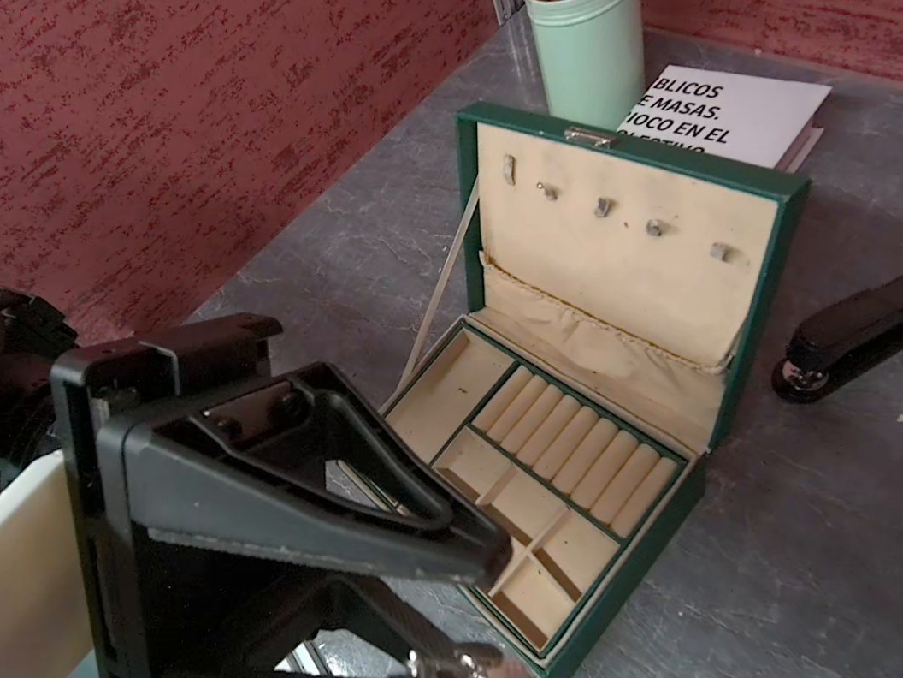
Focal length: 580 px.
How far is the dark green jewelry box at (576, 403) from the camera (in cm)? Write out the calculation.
Actual size ≈ 23.9 cm
Endpoints: (418, 364), (721, 440)
Apparent size = √((721 - 418)² + (440 - 364)²) = 312 px
Distance from the camera = focal length × actual size / apparent size = 580 × 23.9 / 312 = 44.4 cm
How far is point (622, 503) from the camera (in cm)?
39.0
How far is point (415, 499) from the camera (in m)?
0.135
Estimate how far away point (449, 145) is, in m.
0.741
